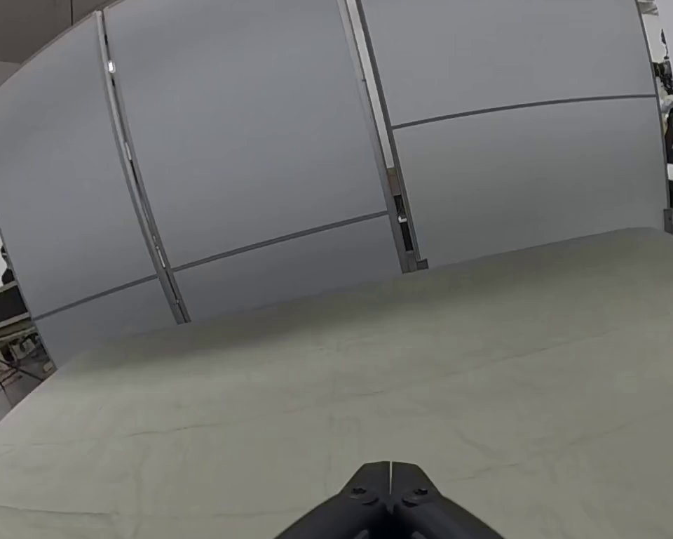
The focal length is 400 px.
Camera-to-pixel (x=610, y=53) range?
1.2 meters

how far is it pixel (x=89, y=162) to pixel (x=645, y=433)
2.0 meters

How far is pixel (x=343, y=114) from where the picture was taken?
1.4 meters

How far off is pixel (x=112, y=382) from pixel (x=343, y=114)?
1.2 meters

